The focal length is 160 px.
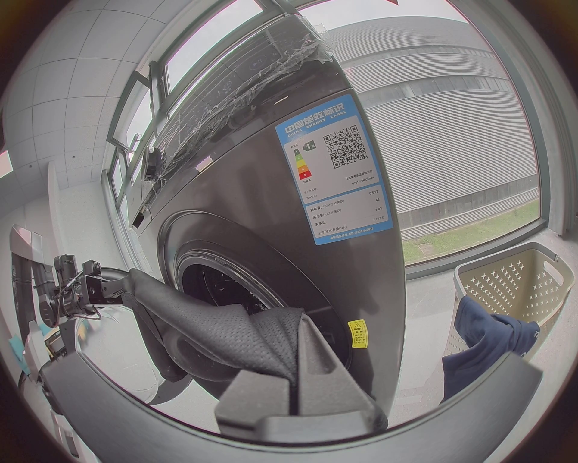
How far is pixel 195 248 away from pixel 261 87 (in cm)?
23.8

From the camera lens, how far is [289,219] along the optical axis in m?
0.14

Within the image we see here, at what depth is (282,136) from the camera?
4.58 inches

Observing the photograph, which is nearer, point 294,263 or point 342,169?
point 342,169

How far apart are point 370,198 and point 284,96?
0.351 feet

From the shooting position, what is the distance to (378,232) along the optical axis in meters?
0.11

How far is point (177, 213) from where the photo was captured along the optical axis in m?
0.21

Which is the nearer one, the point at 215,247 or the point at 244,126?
the point at 244,126

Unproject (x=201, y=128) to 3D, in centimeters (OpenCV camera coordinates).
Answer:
(-9.2, -10.8, 13.3)

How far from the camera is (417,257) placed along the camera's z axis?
77.0 cm

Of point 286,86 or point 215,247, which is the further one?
point 215,247

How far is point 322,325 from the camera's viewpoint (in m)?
0.18

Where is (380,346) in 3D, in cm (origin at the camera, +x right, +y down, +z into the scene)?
(10.9, 13.9, 14.4)

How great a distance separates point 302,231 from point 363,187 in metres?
0.06

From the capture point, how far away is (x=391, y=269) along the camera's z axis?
4.60 inches

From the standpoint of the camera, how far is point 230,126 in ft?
0.42

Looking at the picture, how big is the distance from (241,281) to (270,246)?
7.7 cm

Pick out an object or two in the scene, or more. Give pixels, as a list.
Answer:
- grey building (446,133)
